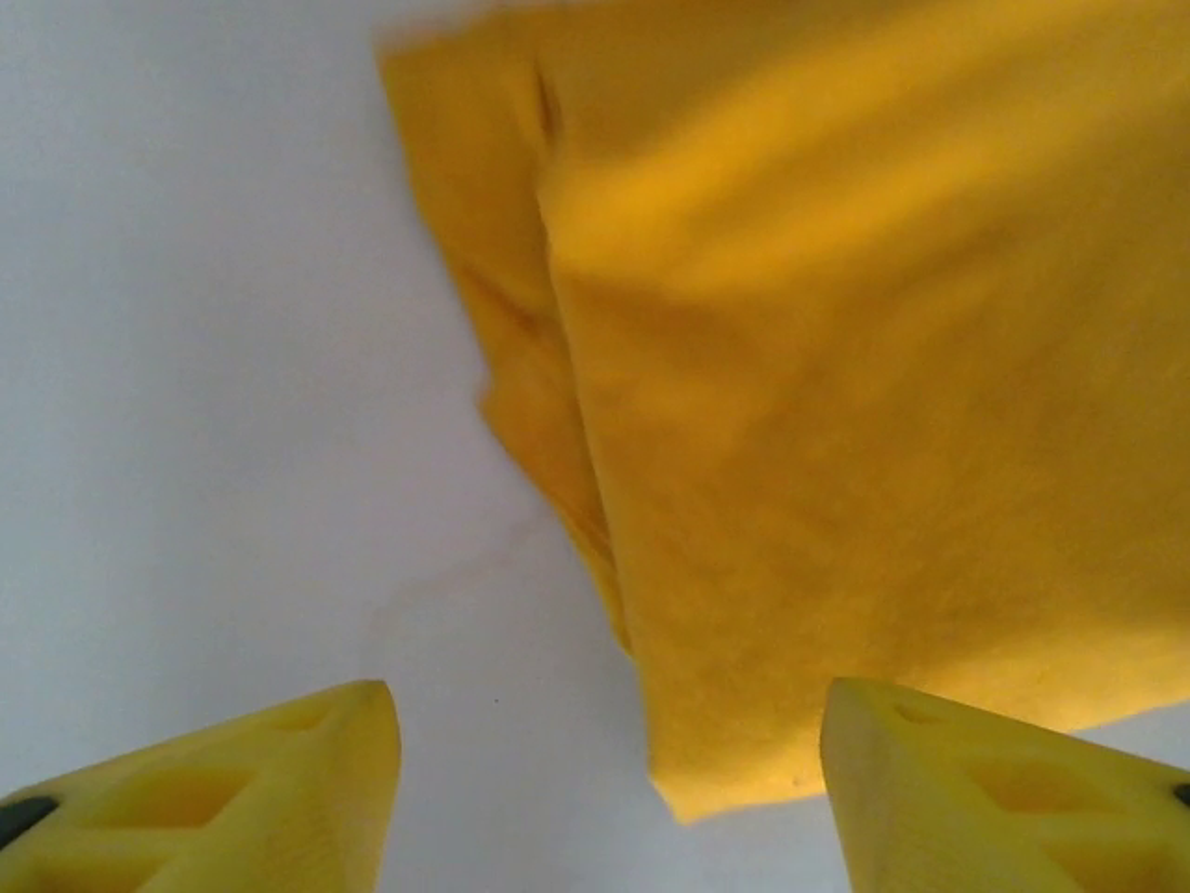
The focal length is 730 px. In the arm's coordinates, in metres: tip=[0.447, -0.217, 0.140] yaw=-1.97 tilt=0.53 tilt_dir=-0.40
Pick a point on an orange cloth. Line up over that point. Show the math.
Orange cloth: pixel (824, 274)
Spot straight below the gripper: (608, 606)
Offset right in the image ≈ 0.059 m
Offset up in the image ≈ 0.088 m
Image right, in the arm's axes = (cos(yaw), sin(yaw)) = (cos(-1.97), sin(-1.97)) = (-0.389, -0.921)
Image up, in the arm's axes = (-sin(yaw), cos(yaw)) = (0.921, -0.389)
Move = offset right · image right + offset up · image up = 0.059 · (-0.389, -0.921) + 0.088 · (0.921, -0.389) = (0.058, -0.089) m
New position = tip + move = (0.447, -0.217) + (0.058, -0.089) = (0.505, -0.306) m
Distance to move = √(0.058² + (-0.089)²) = 0.106 m
Already lined up (within 0.02 m)? 0.106 ≥ 0.02, so no
